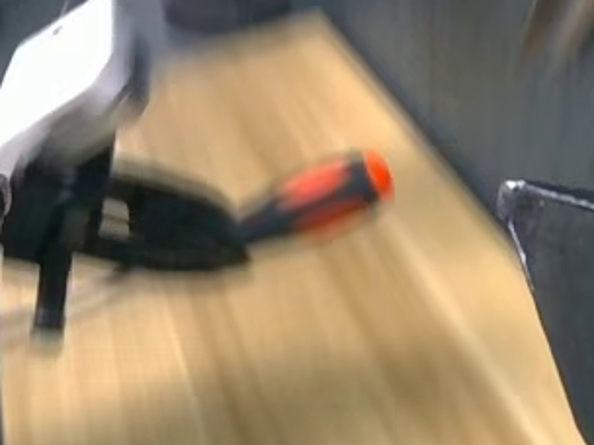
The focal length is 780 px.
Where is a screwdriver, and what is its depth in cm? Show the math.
Position in the image: (335, 192)
Edge pixels: (240, 228), (390, 172)
Apparent size = sqrt((390 - 240)^2 + (228 - 172)^2) = 160 px
Real size: about 6.4 cm
Depth = focal length * real size / apparent size = 780 * 6.4 / 160 = 31.2 cm
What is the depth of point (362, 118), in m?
0.536
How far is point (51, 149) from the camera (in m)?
0.263
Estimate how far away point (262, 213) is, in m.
0.310
